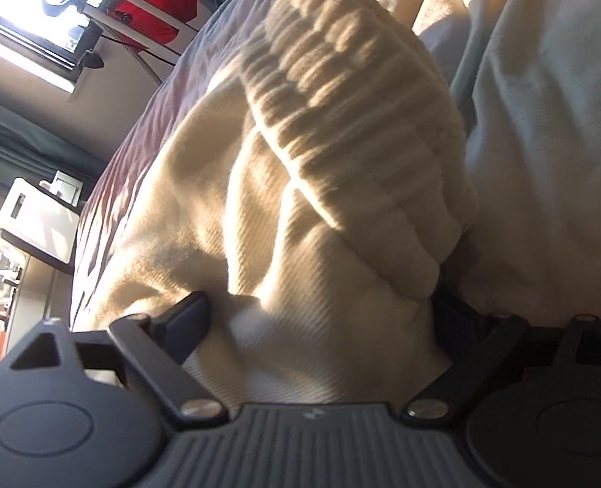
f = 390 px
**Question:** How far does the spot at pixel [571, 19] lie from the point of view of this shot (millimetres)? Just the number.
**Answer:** 124

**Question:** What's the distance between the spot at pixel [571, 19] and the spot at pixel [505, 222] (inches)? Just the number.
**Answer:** 4.2

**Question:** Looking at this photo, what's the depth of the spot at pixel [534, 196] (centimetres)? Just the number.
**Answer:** 12.5

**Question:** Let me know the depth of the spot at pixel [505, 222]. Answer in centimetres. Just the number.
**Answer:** 13.2

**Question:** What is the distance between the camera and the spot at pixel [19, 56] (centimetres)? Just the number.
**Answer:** 139.6

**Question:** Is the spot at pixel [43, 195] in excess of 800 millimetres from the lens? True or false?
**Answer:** True

